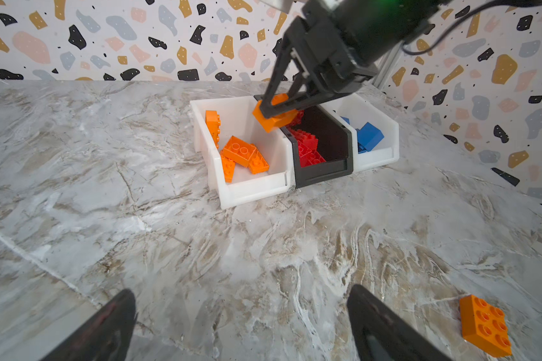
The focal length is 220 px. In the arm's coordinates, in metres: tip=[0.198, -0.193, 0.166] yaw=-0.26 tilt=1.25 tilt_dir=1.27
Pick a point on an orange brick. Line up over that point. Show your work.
Orange brick: pixel (237, 150)
Where the gripper would land: (214, 360)
Offset right in the image ≈ 0.016 m
Offset up in the image ≈ 0.259 m
Image right, in the arm's axes = (cos(yaw), sin(yaw)) = (cos(-0.26), sin(-0.26)) = (0.966, -0.257)
Image up, in the arm's axes = (-sin(yaw), cos(yaw)) = (0.257, 0.966)
Move = offset right × image right + offset up × image up = 0.016 × (0.966, -0.257) + 0.259 × (0.257, 0.966) = (0.082, 0.246) m
New position = tip + move = (0.198, -0.193) + (0.082, 0.246) = (0.280, 0.053) m
Length of the move = √(0.082² + 0.246²) = 0.259 m
Lined up to begin with (within 0.02 m)? 0.259 ≥ 0.02, so no
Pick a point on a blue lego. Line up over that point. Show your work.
Blue lego: pixel (369, 134)
Where the gripper would land: (214, 360)
Offset right in the image ≈ 0.271 m
Offset up in the image ≈ 0.317 m
Image right, in the arm's axes = (cos(yaw), sin(yaw)) = (cos(-0.26), sin(-0.26)) = (0.966, -0.257)
Image up, in the arm's axes = (-sin(yaw), cos(yaw)) = (0.257, 0.966)
Move = offset right × image right + offset up × image up = 0.271 × (0.966, -0.257) + 0.317 × (0.257, 0.966) = (0.343, 0.237) m
New position = tip + move = (0.198, -0.193) + (0.343, 0.237) = (0.541, 0.044) m
Length of the move = √(0.343² + 0.237²) = 0.417 m
Lined up to begin with (within 0.02 m)? 0.417 ≥ 0.02, so no
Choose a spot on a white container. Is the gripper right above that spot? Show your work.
White container: pixel (249, 188)
Where the gripper would land: (214, 360)
Offset right in the image ≈ 0.034 m
Offset up in the image ≈ 0.176 m
Image right, in the arm's axes = (cos(yaw), sin(yaw)) = (cos(-0.26), sin(-0.26)) = (0.966, -0.257)
Image up, in the arm's axes = (-sin(yaw), cos(yaw)) = (0.257, 0.966)
Move = offset right × image right + offset up × image up = 0.034 × (0.966, -0.257) + 0.176 × (0.257, 0.966) = (0.078, 0.161) m
New position = tip + move = (0.198, -0.193) + (0.078, 0.161) = (0.276, -0.032) m
Length of the move = √(0.078² + 0.161²) = 0.179 m
Lined up (within 0.02 m)? 0.179 ≥ 0.02, so no
